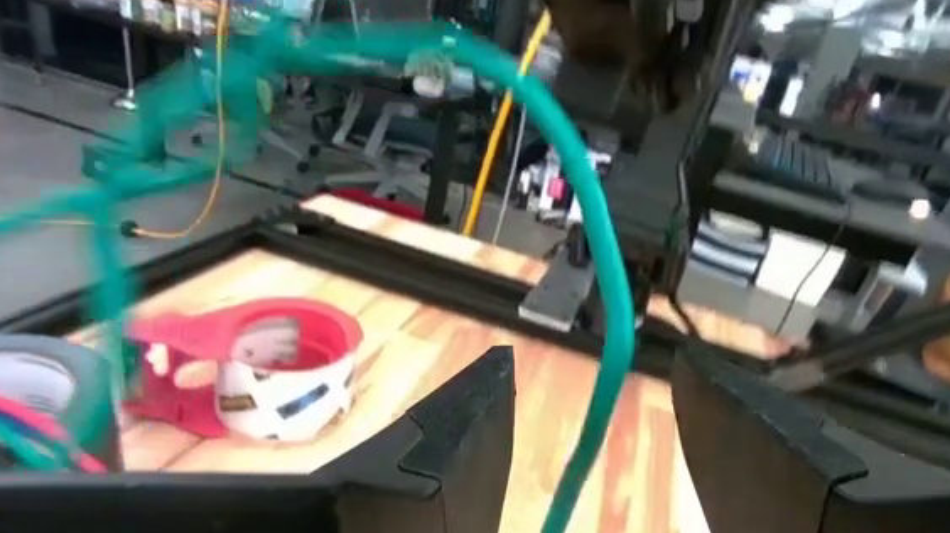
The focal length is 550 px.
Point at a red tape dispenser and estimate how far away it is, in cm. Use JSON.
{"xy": [277, 344], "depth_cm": 37.3}
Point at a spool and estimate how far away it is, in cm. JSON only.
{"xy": [44, 371], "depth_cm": 25.4}
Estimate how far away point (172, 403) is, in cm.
33.4
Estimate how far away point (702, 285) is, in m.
2.959
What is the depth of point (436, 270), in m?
0.563
